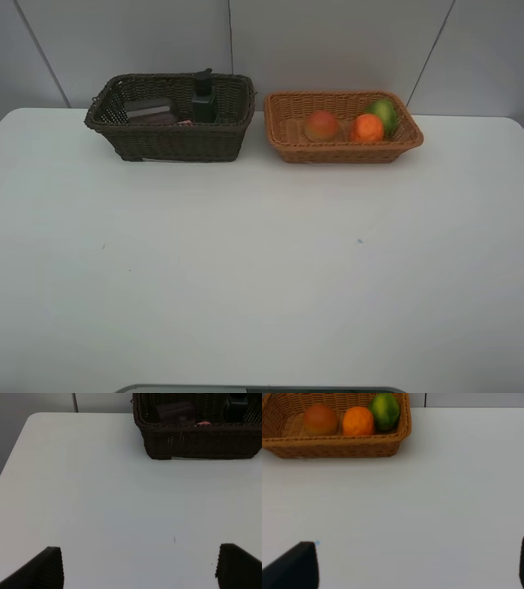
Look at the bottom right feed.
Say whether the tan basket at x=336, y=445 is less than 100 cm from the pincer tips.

yes

